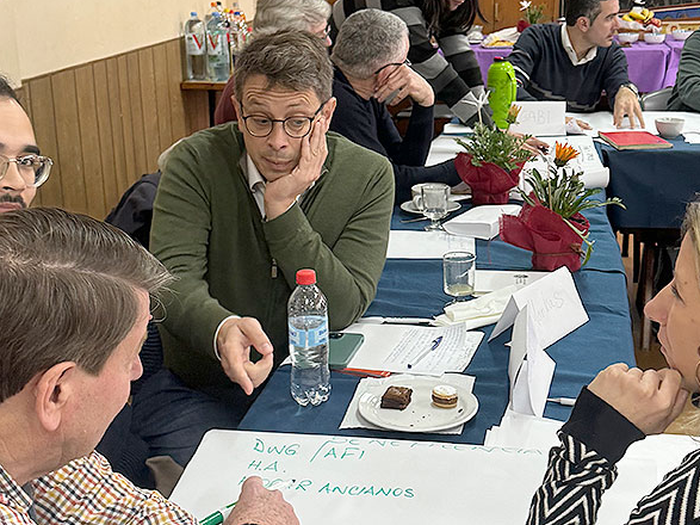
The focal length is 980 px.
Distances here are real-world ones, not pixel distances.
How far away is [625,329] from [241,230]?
89 cm

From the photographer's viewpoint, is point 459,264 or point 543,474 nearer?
point 543,474

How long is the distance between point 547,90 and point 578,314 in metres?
3.01

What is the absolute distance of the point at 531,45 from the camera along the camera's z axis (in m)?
4.84

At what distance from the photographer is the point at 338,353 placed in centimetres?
193

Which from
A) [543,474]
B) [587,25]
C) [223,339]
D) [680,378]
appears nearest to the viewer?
[680,378]

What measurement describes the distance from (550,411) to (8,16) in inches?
111

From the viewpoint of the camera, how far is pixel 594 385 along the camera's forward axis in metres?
1.27

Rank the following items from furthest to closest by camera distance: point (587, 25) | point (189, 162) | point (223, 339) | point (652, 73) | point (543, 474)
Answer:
point (652, 73) > point (587, 25) > point (189, 162) > point (223, 339) > point (543, 474)

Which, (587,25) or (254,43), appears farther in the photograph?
(587,25)

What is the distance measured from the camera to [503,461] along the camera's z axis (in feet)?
4.97

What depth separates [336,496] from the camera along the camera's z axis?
4.71 ft

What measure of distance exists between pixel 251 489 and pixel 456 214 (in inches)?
69.5

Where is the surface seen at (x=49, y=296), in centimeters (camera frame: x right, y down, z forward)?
(-29, 3, 97)

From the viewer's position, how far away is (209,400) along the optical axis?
2.23 meters

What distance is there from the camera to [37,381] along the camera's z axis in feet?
3.20

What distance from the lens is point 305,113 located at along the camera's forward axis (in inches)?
85.8

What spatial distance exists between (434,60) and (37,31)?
163 cm

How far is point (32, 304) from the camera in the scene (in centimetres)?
96

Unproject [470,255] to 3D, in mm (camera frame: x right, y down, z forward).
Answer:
(278, -15, 2254)

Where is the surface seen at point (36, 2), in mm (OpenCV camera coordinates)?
(-1246, -1033, 3974)

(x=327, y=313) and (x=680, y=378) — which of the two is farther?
(x=327, y=313)

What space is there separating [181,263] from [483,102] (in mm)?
2449
